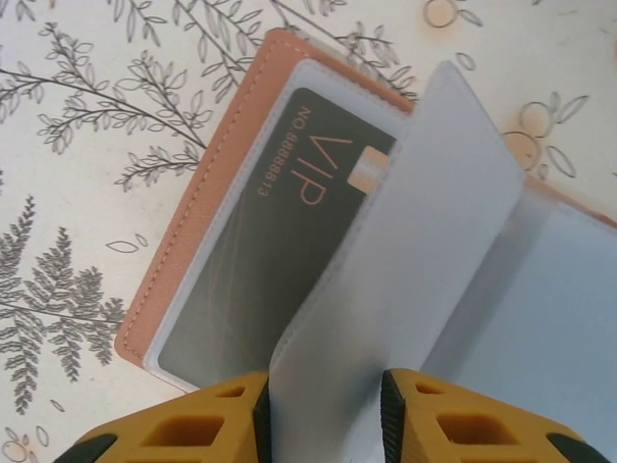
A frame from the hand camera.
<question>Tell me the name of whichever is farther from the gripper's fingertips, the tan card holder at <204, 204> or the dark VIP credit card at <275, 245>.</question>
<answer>The tan card holder</answer>
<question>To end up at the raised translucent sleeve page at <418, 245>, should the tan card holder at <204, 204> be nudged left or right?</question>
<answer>Right</answer>
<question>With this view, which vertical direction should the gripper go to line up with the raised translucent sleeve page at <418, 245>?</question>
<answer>Up</answer>
